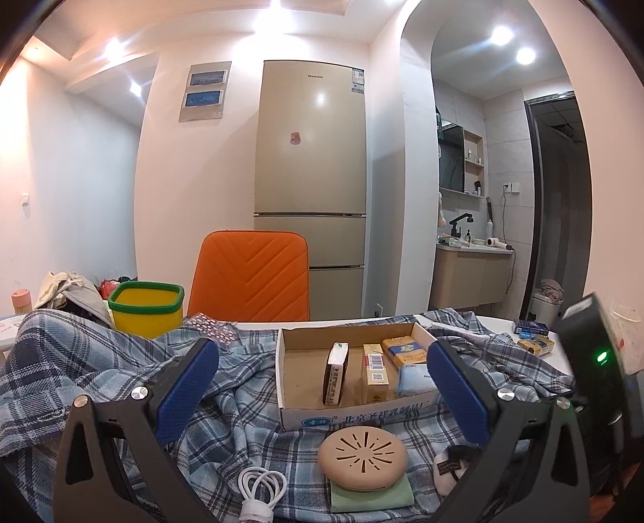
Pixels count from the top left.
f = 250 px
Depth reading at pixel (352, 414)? about 22.1 cm
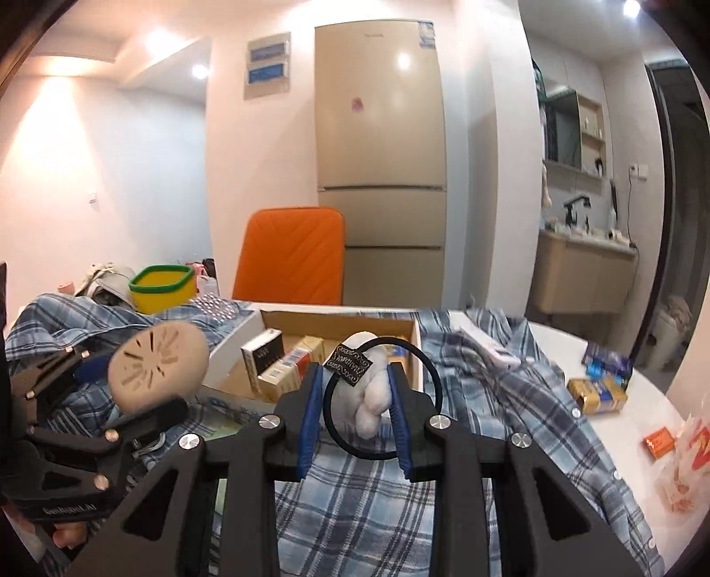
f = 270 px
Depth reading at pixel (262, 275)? about 75.6 cm
